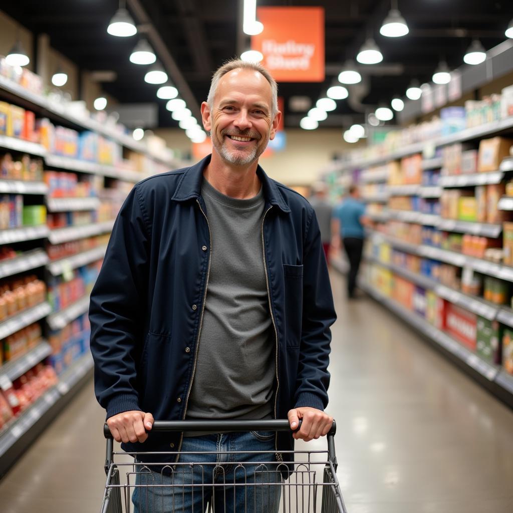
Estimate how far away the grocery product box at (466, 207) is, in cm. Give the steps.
Edge pixels: (467, 196), (467, 221)
Physical size ≈ 25.7 cm
Size in the image = 221 − 196 = 25 px
Focal length ≈ 610 px
Depth = focal length × physical size / size in the image = 610 × 25.7 / 25 = 627.1 cm
